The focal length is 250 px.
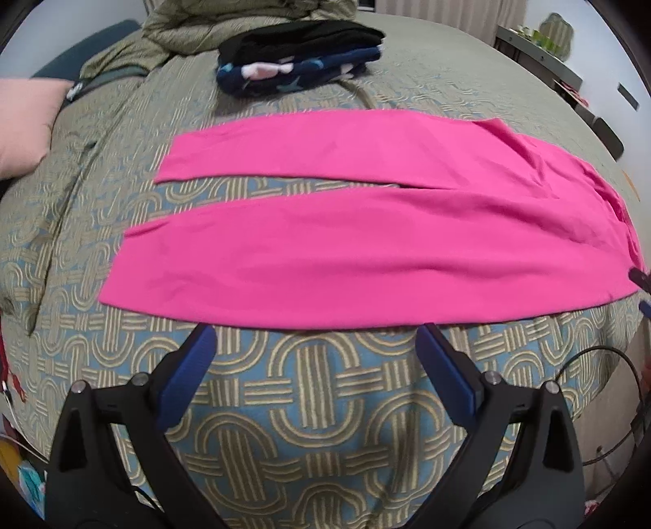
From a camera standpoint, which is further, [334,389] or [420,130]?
[420,130]

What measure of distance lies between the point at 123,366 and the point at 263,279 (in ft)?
0.508

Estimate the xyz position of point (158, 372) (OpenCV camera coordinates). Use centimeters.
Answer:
(-6.0, 4.3, 7.4)

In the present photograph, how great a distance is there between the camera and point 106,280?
19.2 cm

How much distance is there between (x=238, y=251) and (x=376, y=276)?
0.370ft

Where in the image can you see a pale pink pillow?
(24, 126)

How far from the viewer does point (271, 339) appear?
6.64 inches

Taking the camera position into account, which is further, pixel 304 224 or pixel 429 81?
pixel 429 81

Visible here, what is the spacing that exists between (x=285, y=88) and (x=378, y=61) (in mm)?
269

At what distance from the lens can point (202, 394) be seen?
14.9 cm

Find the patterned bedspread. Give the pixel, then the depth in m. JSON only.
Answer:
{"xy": [309, 390], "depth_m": 0.150}

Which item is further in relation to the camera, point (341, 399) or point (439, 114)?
point (439, 114)

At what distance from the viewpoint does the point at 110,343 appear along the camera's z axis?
0.537 feet

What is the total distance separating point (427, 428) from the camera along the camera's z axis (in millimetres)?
131

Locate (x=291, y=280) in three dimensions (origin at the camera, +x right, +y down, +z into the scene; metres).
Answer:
(-0.019, 0.016, 0.186)

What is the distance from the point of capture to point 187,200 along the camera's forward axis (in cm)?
24.8

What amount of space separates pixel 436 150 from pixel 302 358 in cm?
26.2

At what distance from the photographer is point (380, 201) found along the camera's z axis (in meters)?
0.217

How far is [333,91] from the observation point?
13.41 inches
